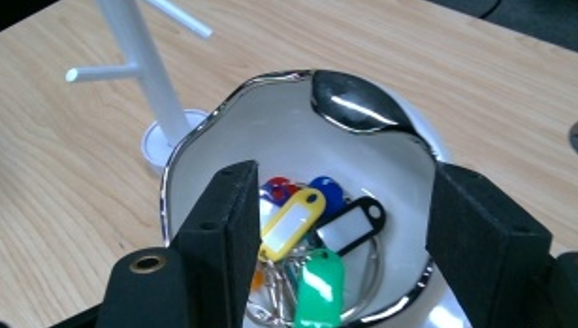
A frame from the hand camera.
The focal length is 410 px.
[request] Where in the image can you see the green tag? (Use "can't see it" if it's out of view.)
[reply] [319, 293]
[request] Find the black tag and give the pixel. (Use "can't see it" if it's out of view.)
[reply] [349, 229]
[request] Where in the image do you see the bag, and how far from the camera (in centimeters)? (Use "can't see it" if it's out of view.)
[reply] can't see it
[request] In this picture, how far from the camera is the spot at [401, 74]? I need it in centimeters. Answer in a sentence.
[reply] The depth is 34.1 centimeters.
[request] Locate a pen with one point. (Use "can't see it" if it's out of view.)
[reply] can't see it
